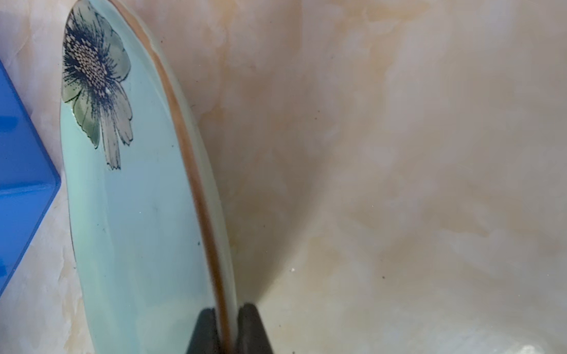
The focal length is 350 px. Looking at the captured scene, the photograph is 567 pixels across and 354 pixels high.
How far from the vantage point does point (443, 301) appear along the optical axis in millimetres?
144

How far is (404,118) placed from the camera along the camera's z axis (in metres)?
0.141

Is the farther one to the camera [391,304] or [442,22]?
[391,304]

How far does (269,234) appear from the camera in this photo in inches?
6.78

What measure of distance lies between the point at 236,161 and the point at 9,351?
297mm

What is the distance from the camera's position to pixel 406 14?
13.6 cm

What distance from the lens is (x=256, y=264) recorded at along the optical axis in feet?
0.582

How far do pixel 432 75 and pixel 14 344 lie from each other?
376 millimetres

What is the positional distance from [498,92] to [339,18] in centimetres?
6.3

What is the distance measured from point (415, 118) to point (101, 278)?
0.179 m

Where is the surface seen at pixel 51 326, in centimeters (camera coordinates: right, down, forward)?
(-18.4, 11.1, 26.4)

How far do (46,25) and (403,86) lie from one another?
0.867ft

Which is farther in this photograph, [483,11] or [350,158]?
[350,158]

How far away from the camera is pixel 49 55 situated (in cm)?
23.9

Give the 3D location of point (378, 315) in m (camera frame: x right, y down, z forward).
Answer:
(0.036, 0.051, 0.155)

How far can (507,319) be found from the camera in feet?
0.449

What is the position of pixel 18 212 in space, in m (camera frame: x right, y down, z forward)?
(-0.191, 0.025, 0.228)

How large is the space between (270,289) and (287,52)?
10.6 cm

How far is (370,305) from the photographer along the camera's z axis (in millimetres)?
156

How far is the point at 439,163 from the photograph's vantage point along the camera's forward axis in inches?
5.45
